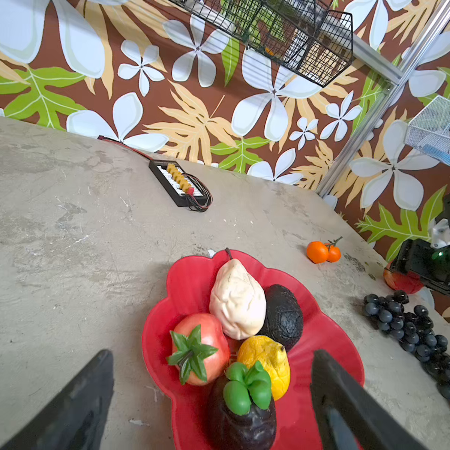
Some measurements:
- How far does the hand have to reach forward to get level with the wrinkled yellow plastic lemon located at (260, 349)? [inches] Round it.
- About 5 inches.
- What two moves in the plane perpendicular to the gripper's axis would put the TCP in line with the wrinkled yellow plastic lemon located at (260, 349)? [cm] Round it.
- Go 5 centimeters right and 14 centimeters down.
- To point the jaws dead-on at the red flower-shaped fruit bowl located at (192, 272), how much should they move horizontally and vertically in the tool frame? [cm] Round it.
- The gripper should go 2 centimeters left and 10 centimeters down.
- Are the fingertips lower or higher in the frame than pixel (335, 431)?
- The fingertips are higher in the frame.
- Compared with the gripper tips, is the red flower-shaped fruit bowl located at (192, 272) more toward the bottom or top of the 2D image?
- The red flower-shaped fruit bowl located at (192, 272) is closer to the top edge than the gripper tips.
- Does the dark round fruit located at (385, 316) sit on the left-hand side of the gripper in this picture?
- no
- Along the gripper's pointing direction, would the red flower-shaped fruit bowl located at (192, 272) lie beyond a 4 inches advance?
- yes
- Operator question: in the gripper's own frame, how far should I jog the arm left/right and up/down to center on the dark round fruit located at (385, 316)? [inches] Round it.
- In the gripper frame, pointing the fingers straight at the dark round fruit located at (385, 316) calls for a shift of 11 inches right and 9 inches down.
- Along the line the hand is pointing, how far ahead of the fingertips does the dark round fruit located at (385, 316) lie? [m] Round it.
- 0.24 meters from the fingertips.
